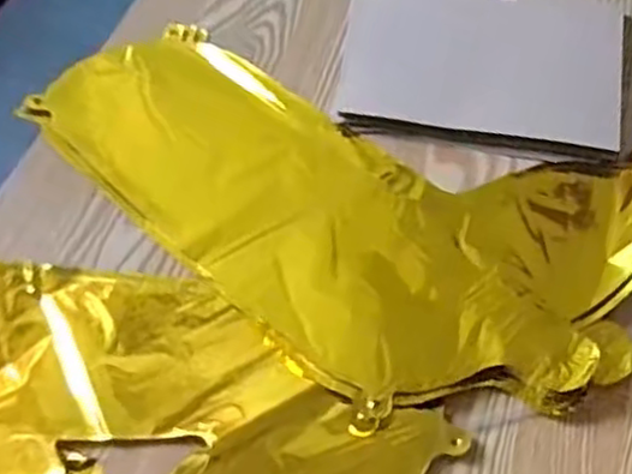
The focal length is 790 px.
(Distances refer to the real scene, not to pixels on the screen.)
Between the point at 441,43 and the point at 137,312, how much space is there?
11.91 inches

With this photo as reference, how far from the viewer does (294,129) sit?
0.568 meters

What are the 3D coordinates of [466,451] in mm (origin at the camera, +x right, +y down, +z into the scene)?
(78, 112, 397)

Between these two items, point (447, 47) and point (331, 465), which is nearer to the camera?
point (331, 465)

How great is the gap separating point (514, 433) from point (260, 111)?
0.296 meters

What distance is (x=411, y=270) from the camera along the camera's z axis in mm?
468

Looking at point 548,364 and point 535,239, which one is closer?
point 548,364

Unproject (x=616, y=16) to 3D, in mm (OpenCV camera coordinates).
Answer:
(240, -177, 614)

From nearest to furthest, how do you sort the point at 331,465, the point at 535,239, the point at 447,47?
1. the point at 331,465
2. the point at 535,239
3. the point at 447,47

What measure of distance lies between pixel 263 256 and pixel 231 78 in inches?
6.57

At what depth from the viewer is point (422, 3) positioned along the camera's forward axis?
0.636 metres

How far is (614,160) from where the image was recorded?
0.513 meters

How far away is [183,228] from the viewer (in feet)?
1.695

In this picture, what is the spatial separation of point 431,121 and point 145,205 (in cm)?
20.0

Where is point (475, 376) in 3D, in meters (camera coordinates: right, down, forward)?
(0.087, 0.076, 0.420)

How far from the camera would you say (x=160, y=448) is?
1.373ft

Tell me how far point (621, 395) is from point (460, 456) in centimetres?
9.9

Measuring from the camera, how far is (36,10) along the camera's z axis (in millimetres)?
707

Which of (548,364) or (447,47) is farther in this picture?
(447,47)

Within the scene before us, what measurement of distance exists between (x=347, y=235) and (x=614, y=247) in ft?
0.539

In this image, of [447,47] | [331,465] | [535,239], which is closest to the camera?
[331,465]

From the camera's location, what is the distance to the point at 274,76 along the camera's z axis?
0.612 meters

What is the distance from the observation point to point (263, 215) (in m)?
0.518
